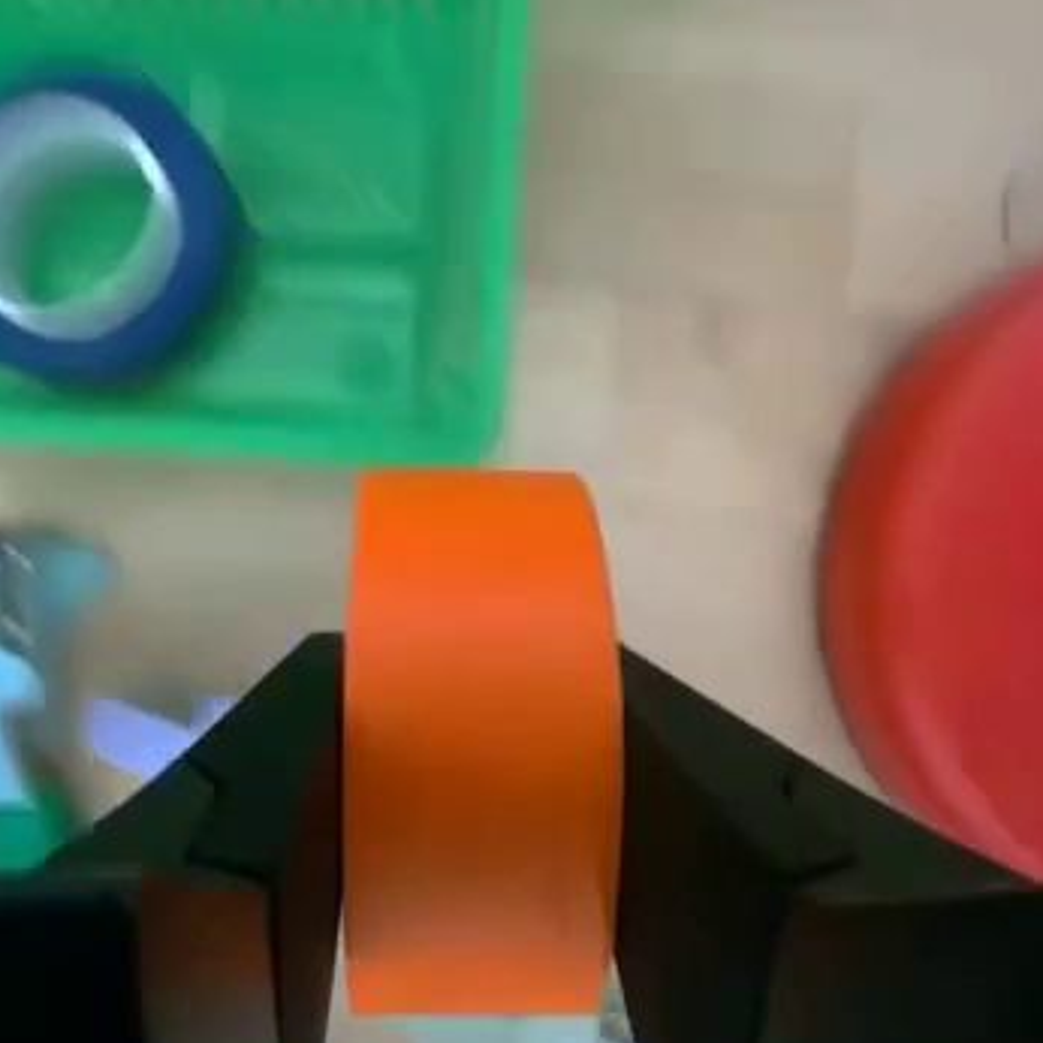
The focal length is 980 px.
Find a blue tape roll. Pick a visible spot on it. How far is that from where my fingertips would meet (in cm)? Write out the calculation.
Where the fingertips would meet: pixel (474, 686), depth ≈ 10.9 cm
Blue tape roll: pixel (85, 342), depth ≈ 19.2 cm
Ahead = object depth − fingertip depth = 19.2 − 10.9 = 8.3 cm
Right of the fingertips ≈ -6.8 cm
Down from the fingertips ≈ -5.3 cm
Distance = √(ahead² + right² + down²) = √(8.3² + (-6.8)² + (-5.3)²) = 12.0 cm
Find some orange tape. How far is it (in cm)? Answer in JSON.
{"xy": [480, 664], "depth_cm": 8.7}
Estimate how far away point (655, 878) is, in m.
0.080
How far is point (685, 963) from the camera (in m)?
0.074
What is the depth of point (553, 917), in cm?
8.7
